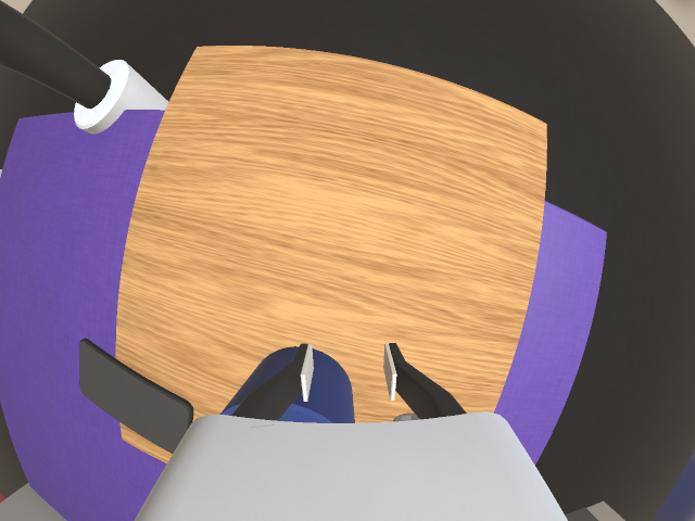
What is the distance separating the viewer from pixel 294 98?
0.705 feet

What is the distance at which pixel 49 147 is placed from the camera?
208mm

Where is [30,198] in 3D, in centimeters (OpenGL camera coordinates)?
(-42.4, 8.4, -20.7)

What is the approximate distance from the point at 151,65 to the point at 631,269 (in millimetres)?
2293

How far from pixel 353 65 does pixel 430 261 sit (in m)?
0.18

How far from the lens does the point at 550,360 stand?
0.22 m

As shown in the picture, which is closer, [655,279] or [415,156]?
[415,156]

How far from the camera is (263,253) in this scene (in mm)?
214

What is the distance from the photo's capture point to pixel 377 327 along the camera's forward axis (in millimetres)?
216

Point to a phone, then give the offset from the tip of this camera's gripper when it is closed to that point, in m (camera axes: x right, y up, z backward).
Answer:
(133, 397), offset (-0.211, -0.082, -0.053)

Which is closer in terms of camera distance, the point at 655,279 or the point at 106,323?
the point at 106,323

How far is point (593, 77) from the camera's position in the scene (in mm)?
853

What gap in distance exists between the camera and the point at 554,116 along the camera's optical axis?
33.25 inches

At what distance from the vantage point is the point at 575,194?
0.84m

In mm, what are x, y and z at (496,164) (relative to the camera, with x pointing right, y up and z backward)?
(131, 84, -218)

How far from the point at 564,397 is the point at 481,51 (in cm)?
119.2

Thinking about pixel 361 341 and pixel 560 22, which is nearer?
pixel 361 341

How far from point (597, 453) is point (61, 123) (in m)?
2.19
